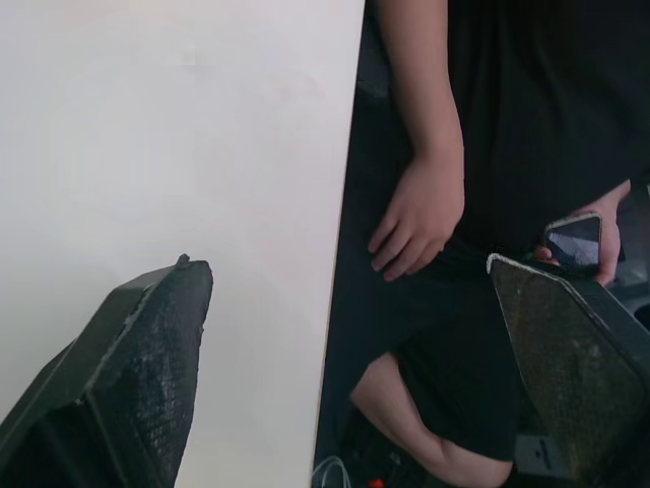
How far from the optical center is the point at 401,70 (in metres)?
0.416

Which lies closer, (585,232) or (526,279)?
(526,279)

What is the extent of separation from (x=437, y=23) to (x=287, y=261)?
393 mm

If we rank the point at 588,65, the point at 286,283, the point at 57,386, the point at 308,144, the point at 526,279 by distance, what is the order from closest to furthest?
the point at 57,386 < the point at 526,279 < the point at 286,283 < the point at 308,144 < the point at 588,65

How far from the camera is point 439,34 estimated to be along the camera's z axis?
16.89 inches

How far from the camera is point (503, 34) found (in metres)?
0.451

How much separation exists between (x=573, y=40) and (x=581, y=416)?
47.9cm

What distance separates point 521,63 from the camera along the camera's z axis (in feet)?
1.441

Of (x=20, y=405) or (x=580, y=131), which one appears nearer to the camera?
(x=20, y=405)

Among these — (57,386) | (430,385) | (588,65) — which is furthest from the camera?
(430,385)

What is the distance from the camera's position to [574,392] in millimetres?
68

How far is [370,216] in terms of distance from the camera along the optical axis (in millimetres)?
453

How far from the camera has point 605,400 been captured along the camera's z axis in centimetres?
6.2

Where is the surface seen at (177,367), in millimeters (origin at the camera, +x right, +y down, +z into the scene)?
(-28, 23, 76)

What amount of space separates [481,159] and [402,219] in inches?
5.08

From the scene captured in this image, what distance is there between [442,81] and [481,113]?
0.245ft

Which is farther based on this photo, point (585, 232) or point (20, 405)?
point (585, 232)

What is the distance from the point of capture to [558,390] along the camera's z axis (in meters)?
0.072

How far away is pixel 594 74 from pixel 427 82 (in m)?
0.177

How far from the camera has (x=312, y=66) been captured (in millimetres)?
206

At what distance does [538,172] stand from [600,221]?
0.321 feet

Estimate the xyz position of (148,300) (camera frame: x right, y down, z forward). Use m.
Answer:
(-0.030, 0.009, 0.068)

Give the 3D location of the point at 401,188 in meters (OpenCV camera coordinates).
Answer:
(0.083, -0.060, 0.425)
